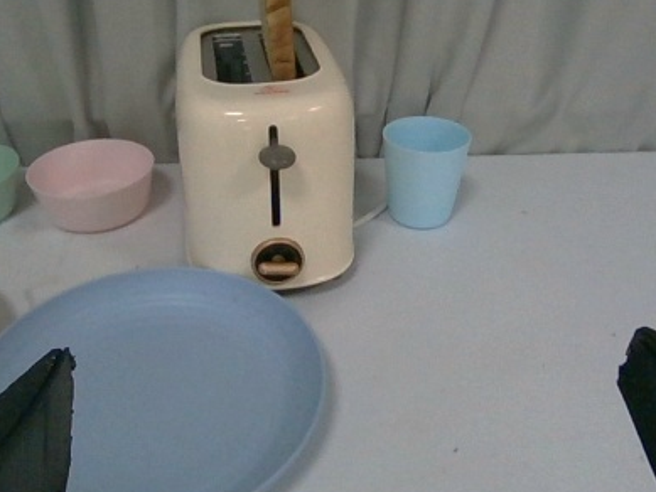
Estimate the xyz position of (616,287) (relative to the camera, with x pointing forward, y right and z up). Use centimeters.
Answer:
(56.2, 22.9, -3.2)

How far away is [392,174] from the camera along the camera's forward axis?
606 millimetres

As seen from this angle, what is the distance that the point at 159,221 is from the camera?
0.62m

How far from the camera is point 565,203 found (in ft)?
2.19

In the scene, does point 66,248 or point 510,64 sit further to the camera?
point 510,64

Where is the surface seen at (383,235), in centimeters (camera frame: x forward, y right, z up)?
(60.9, 4.8, 1.1)

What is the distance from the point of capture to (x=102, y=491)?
378 mm

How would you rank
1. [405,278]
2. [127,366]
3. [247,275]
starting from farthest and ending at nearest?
1. [405,278]
2. [247,275]
3. [127,366]

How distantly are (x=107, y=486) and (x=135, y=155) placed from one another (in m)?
0.37

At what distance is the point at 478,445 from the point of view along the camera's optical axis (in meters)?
0.42

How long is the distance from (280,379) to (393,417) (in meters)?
0.08

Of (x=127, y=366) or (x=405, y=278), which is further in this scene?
(x=405, y=278)

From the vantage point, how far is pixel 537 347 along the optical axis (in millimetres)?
499

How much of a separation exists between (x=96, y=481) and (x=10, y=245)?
11.17 inches

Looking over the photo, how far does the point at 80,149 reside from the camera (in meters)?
0.66

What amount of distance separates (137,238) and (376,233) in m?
0.22

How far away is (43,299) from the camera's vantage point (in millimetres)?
523

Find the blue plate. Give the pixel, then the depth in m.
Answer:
(149, 398), 0.435 m
